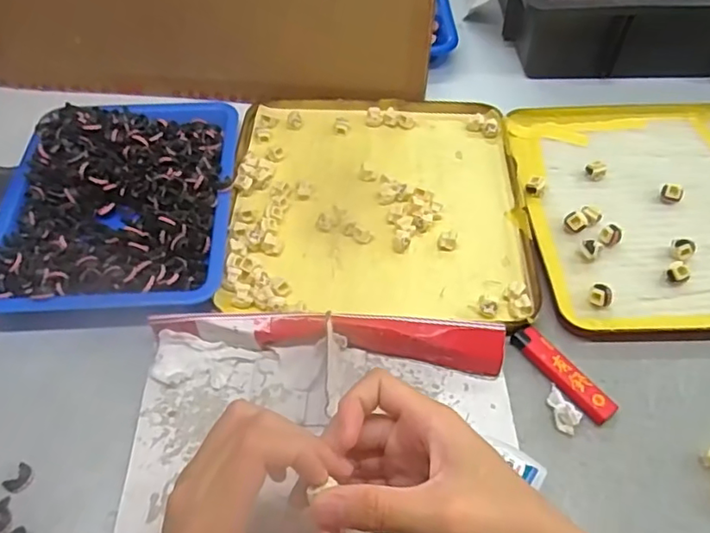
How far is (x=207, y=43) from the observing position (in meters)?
0.53

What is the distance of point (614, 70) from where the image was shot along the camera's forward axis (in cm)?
55.9

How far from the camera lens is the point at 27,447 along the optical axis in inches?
14.18

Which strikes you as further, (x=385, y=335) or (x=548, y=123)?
(x=548, y=123)

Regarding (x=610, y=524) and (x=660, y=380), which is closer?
(x=610, y=524)

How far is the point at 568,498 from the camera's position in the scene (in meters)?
0.34

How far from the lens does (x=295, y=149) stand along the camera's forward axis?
1.688 ft

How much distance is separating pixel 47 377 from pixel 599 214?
1.396 ft

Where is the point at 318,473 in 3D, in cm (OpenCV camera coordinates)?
(-1.6, 9.2, 25.7)

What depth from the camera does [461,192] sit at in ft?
1.60

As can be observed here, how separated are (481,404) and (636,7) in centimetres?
39.3

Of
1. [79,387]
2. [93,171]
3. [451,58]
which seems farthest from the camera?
[451,58]

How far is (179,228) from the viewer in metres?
0.43

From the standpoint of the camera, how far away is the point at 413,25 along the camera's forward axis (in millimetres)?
504

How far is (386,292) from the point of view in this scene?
17.00 inches

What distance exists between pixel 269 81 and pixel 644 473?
1.469 feet

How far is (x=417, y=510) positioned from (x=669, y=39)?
0.51 m

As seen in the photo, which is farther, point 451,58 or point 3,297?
point 451,58

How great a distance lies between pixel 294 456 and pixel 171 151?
1.049 feet

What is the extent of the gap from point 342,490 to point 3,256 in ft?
0.98

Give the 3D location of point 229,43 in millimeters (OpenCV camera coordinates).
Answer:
(-116, -207, 529)

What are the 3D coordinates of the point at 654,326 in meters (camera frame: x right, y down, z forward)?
(0.214, 0.043, 0.407)

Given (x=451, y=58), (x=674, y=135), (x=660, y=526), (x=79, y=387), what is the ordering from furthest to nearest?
(x=451, y=58)
(x=674, y=135)
(x=79, y=387)
(x=660, y=526)
